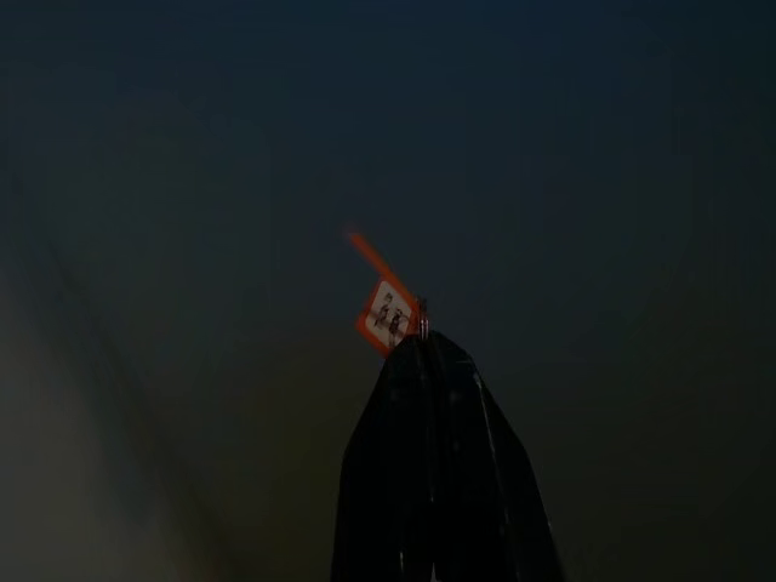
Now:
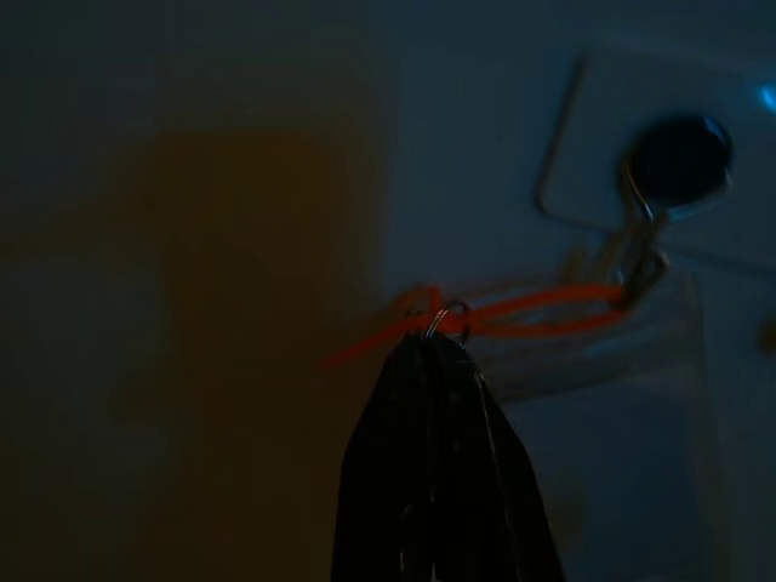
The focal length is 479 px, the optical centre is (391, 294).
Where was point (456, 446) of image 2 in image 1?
on the gripper
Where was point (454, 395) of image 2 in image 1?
on the gripper
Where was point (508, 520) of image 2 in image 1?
on the gripper
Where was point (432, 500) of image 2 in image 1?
on the gripper
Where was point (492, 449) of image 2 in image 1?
on the gripper
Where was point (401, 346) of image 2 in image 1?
on the gripper
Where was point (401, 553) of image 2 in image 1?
on the gripper
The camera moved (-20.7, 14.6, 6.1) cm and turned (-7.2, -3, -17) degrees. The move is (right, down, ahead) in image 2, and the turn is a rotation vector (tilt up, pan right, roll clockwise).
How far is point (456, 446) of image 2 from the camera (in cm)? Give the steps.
Match in image 1: it moves with the camera, so can't triangulate
Estimated depth ≈ 7.3 cm
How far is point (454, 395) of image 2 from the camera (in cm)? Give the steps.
Match in image 1: it moves with the camera, so can't triangulate
Estimated depth ≈ 7.9 cm
